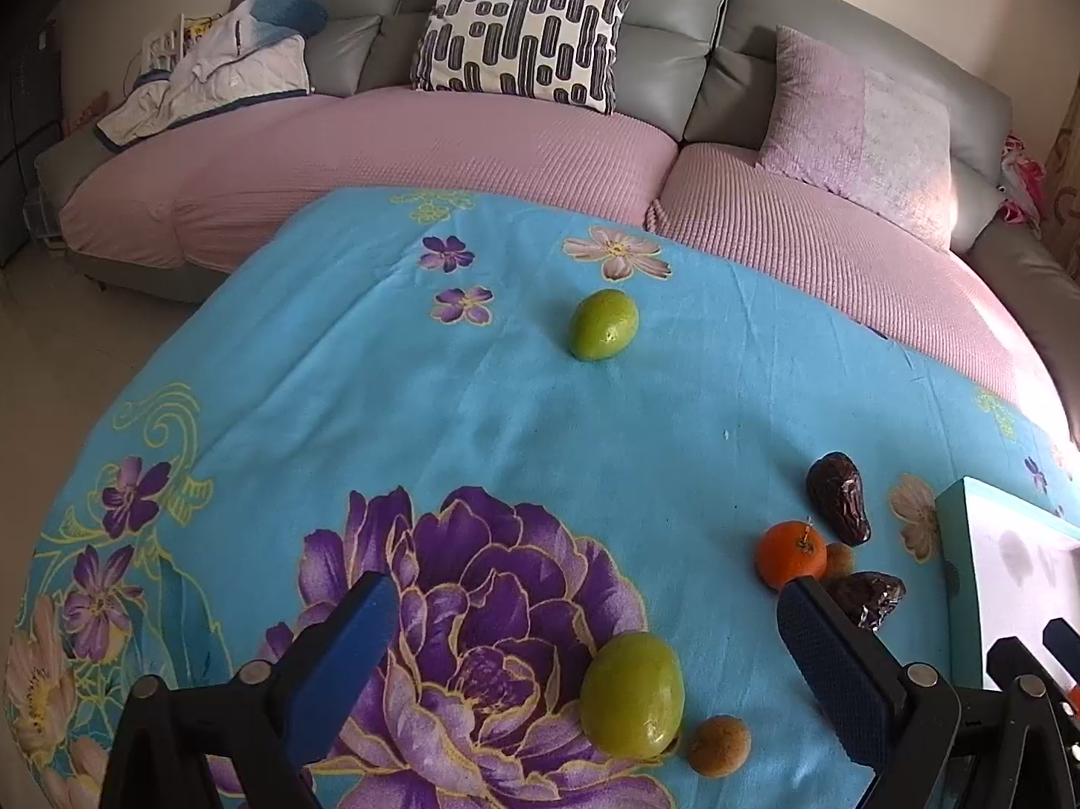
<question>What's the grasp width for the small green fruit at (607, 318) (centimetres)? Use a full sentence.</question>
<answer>The true width of the small green fruit at (607, 318) is 4.1 cm.</answer>
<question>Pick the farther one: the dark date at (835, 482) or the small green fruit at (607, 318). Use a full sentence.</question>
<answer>Looking at the dark date at (835, 482) and the small green fruit at (607, 318), the one further back is the small green fruit.</answer>
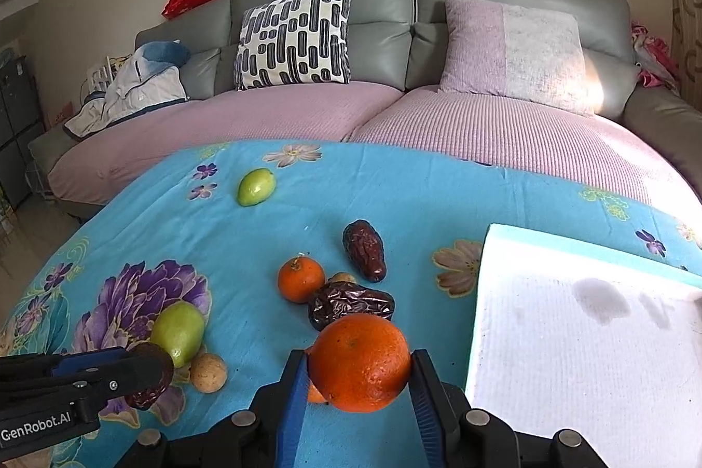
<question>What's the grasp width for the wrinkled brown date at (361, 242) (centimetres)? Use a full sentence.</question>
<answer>The true width of the wrinkled brown date at (361, 242) is 2.8 cm.</answer>
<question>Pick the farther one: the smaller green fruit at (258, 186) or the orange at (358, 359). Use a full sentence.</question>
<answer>Looking at the smaller green fruit at (258, 186) and the orange at (358, 359), the one further back is the smaller green fruit.</answer>
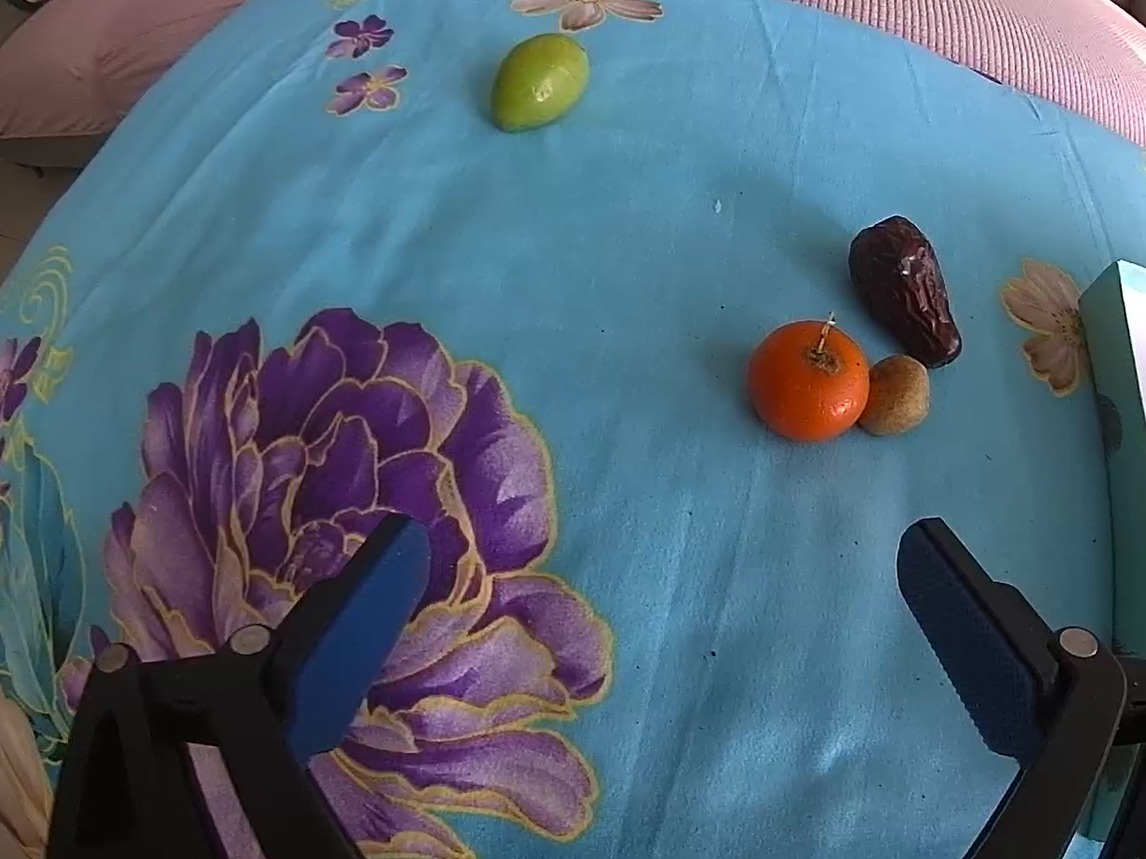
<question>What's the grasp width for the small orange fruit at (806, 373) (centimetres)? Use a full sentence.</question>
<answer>The true width of the small orange fruit at (806, 373) is 3.5 cm.</answer>
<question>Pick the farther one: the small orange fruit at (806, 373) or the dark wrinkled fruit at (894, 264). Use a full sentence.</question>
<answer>Looking at the small orange fruit at (806, 373) and the dark wrinkled fruit at (894, 264), the one further back is the dark wrinkled fruit.</answer>
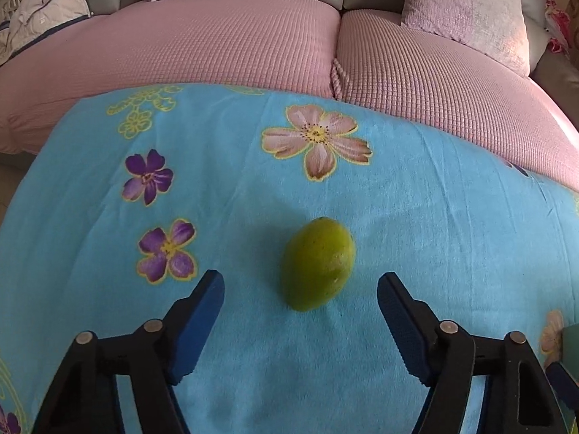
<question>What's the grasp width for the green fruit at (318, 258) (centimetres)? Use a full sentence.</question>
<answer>The true width of the green fruit at (318, 258) is 4.9 cm.</answer>
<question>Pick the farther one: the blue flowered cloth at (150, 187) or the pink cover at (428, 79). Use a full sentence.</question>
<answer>Looking at the blue flowered cloth at (150, 187) and the pink cover at (428, 79), the one further back is the pink cover.</answer>
